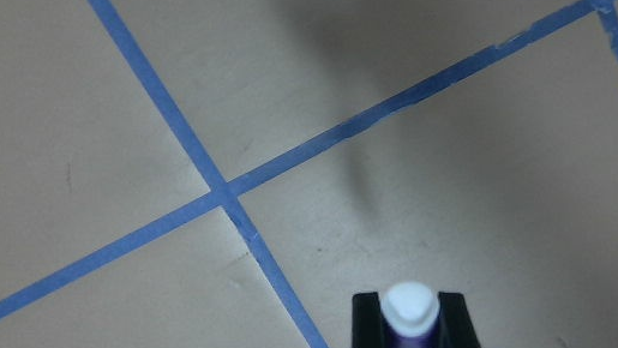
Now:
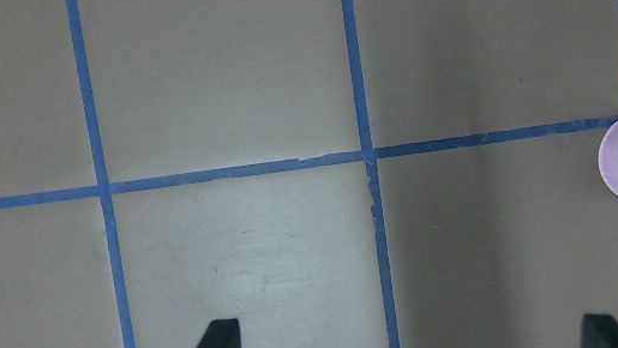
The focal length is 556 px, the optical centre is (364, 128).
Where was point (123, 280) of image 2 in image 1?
[299, 304]
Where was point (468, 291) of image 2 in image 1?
out of view
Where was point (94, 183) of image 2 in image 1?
[204, 189]
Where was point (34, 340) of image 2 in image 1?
out of view
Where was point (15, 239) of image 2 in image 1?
[126, 306]
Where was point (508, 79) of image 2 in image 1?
out of view
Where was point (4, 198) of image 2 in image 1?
[85, 258]
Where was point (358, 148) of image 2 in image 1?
out of view
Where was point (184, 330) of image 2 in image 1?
hidden
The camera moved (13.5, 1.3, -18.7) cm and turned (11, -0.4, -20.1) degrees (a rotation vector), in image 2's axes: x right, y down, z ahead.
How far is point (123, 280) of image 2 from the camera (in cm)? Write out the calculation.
Same point in image 1: (299, 304)
Lens distortion: small
With the camera's turn undone = (299, 304) rotated by (-11, 0.4, 20.1) degrees = (217, 392)
Disparity in y = 392 - 280 = 112 px
Pixels from centre = 392 - 128 = 264 px
Depth = (focal length · move down - pixels from centre · move ahead) / disparity = (556 · 1.3 - 264 · (-18.7)) / 112 = (722.8 - (-4936.8)) / 112 = 5659.6 / 112 = 50.5 cm
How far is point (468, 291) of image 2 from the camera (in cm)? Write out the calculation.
Same point in image 1: out of view, so can't triangulate
Estimated depth ≈ 50.8 cm
